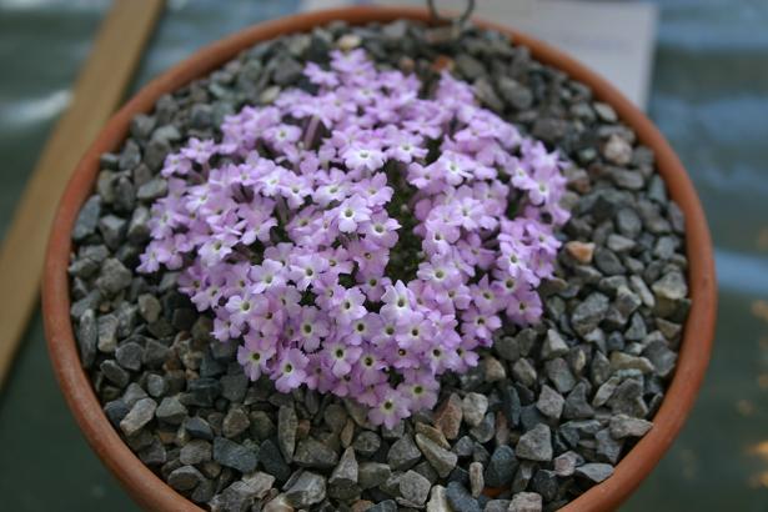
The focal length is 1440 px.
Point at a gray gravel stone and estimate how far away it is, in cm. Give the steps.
Position in the image: (88, 337)
Opposite edges: (88, 310), (88, 367)
Size in pixels = 367 - 310 = 57 px
Actual size ≈ 1.8 cm
Distance from the camera = focal length · actual size / size in pixels = 1440 · 1.8 / 57 = 45.5 cm
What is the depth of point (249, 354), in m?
0.43
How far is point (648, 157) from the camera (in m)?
0.50
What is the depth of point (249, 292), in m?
0.43
